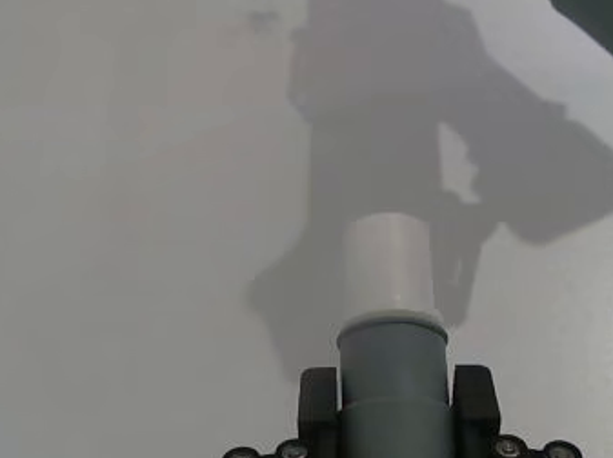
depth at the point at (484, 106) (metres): 0.310
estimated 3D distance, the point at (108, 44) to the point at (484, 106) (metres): 0.182
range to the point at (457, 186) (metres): 0.288
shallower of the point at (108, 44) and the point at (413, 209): point at (413, 209)
